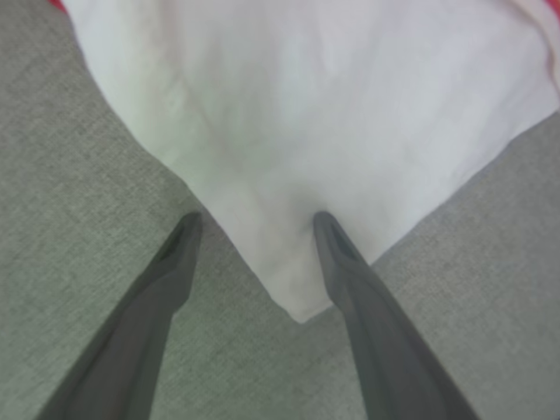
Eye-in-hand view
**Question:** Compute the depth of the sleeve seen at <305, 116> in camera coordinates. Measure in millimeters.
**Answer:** roughly 92 mm

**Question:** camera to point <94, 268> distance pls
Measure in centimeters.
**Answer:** roughly 9.4 cm

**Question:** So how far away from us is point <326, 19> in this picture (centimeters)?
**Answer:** roughly 8.6 cm

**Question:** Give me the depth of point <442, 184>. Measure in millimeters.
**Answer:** roughly 102 mm

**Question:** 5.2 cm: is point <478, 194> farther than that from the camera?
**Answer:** yes

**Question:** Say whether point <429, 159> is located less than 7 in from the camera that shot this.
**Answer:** yes

